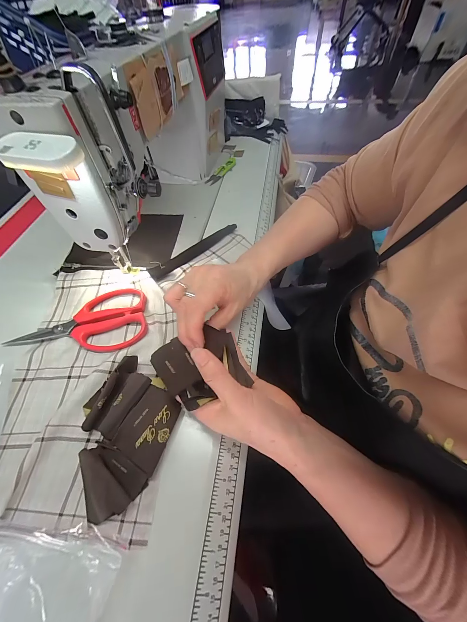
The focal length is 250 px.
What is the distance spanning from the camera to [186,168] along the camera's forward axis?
0.500 meters

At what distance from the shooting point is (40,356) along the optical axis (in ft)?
1.034

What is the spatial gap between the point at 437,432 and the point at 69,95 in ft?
1.286

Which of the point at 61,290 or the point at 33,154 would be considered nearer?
the point at 33,154

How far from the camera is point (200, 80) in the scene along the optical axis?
40.9cm

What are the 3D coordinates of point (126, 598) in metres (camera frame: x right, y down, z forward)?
(-0.082, 0.220, 0.191)

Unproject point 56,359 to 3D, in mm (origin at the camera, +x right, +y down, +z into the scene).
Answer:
(-221, 61, 312)

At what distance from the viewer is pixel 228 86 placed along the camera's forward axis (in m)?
0.640

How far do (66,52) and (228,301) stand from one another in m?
0.335

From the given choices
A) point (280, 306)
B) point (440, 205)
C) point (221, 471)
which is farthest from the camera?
point (280, 306)

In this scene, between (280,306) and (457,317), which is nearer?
(457,317)

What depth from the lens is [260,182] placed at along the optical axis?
53.6 centimetres

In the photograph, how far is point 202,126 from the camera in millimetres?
456

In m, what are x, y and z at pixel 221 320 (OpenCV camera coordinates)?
(-0.012, 0.010, 0.265)

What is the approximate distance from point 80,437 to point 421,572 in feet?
1.036

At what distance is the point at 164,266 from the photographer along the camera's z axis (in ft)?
1.268

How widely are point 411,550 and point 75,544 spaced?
0.258m

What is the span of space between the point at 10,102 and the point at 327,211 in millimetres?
323

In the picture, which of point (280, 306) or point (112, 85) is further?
point (280, 306)

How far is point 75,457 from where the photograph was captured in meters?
0.252

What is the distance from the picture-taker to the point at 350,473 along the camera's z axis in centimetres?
20.5

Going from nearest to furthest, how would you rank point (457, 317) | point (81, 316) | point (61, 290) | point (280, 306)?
point (457, 317)
point (81, 316)
point (61, 290)
point (280, 306)

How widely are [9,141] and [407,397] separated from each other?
0.395 metres
